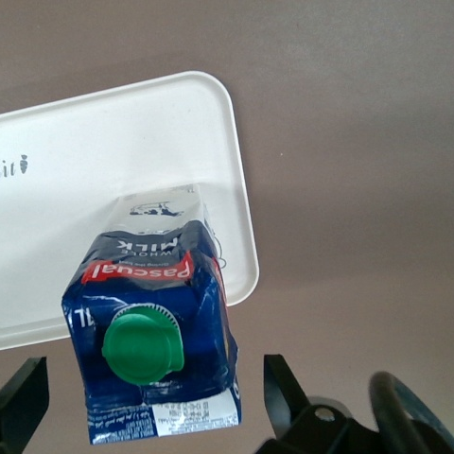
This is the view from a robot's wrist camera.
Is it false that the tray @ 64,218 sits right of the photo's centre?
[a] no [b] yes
[b]
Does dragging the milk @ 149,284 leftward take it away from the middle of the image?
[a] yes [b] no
[a]
